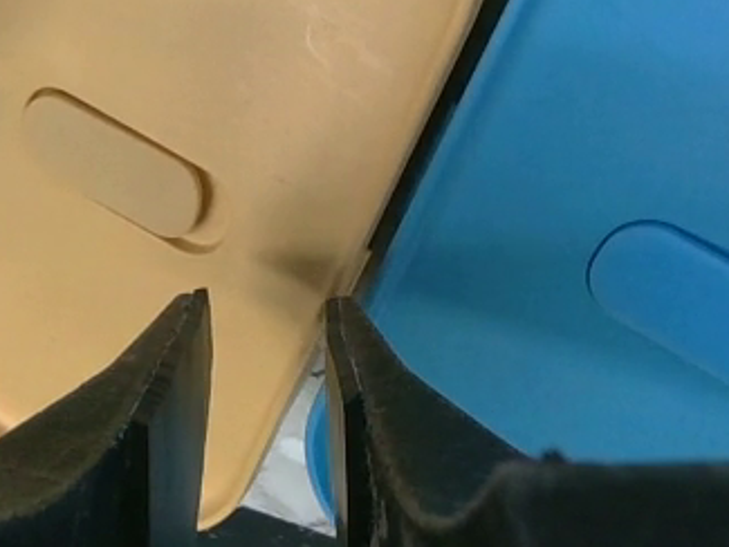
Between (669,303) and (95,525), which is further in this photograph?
(669,303)

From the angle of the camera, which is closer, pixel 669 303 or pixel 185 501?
pixel 185 501

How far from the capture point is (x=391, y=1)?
0.419 ft

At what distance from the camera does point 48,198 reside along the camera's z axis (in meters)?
0.175

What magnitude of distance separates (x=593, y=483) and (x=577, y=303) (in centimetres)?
11.9

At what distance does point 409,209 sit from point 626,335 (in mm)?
42

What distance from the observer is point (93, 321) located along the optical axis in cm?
18.9

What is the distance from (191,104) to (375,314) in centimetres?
5.0

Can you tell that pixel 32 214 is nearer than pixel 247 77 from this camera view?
No

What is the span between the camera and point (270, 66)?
0.460 ft

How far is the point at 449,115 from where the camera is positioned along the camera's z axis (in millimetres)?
142

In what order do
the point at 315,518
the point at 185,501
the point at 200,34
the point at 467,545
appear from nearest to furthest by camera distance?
the point at 467,545 < the point at 185,501 < the point at 200,34 < the point at 315,518

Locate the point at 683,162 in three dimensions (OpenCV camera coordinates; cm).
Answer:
(4.7, -1.7, 13.2)

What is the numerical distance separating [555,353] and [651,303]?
0.020m

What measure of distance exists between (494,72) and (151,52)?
58 mm

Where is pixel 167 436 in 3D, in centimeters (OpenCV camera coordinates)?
(-2.4, 1.9, 10.5)

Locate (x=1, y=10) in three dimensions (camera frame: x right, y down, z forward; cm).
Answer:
(-6.7, -4.9, 15.4)

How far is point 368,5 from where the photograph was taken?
12.9cm

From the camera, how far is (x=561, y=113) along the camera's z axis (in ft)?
0.438

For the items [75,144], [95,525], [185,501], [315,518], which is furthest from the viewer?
[315,518]

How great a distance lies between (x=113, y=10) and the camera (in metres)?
0.145

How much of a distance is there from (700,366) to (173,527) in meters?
0.086

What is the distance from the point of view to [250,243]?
161 millimetres
